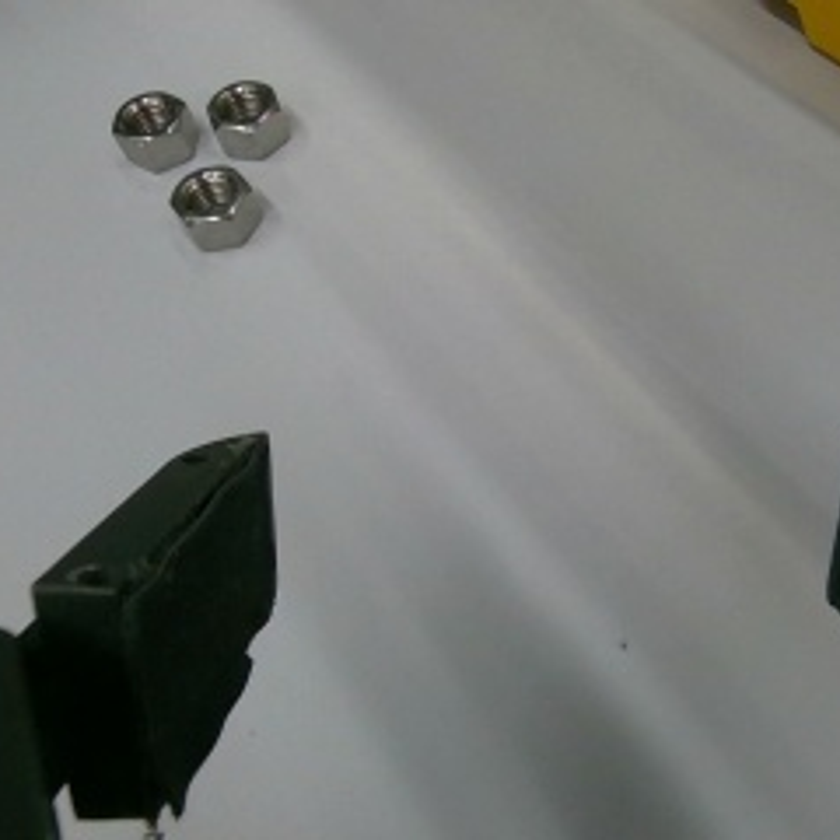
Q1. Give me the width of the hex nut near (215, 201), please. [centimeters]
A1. I'd estimate 3cm.

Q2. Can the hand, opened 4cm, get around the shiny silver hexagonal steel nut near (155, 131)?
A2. Yes

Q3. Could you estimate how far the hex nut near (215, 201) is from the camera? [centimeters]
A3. Maybe 22cm.

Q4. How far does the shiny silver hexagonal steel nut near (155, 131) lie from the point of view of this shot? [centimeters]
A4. Its depth is about 24cm.

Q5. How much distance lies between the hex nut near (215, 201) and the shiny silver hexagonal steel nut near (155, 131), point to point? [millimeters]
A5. It comes to 39mm.

